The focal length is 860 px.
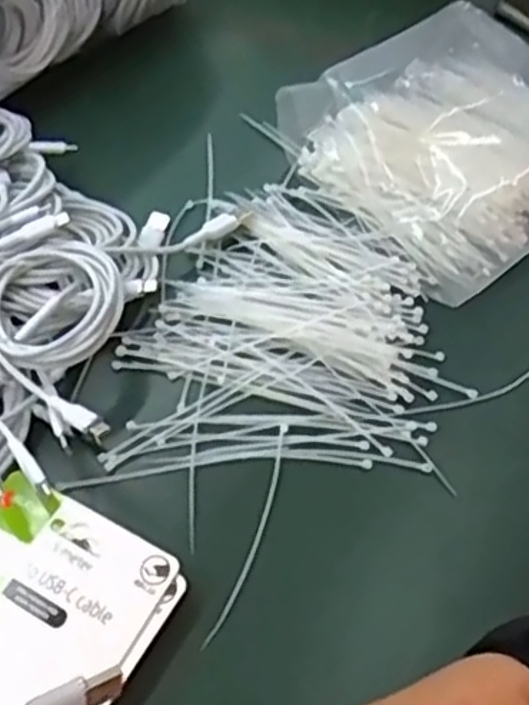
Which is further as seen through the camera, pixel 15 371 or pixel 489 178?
pixel 489 178

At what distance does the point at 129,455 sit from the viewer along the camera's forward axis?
0.441 meters

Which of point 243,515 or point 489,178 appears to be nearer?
point 243,515

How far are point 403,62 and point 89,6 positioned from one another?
0.700 feet

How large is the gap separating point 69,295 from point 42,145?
11.6 cm

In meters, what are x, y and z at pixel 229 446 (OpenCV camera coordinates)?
(-0.018, 0.048, 0.443)

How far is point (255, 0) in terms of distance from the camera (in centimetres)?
66.9

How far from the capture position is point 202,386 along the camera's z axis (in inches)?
18.11

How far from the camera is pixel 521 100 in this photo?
543 millimetres

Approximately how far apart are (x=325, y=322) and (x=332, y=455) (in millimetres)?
76

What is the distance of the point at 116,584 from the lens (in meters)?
0.394

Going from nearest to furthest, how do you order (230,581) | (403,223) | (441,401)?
(230,581) → (441,401) → (403,223)

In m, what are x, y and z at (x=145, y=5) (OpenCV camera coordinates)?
(-0.083, -0.241, 0.583)

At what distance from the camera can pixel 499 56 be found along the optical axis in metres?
0.562

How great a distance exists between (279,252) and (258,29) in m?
0.259

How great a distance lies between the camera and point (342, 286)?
48.3cm

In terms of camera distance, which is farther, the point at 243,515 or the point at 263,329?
the point at 263,329

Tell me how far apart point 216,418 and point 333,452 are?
0.208 feet

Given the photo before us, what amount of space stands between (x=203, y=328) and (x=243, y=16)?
0.324m

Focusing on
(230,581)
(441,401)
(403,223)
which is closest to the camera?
(230,581)

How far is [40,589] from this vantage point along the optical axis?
0.393 m

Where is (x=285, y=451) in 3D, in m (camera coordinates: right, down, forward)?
(0.010, 0.050, 0.441)

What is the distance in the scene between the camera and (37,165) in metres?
0.504
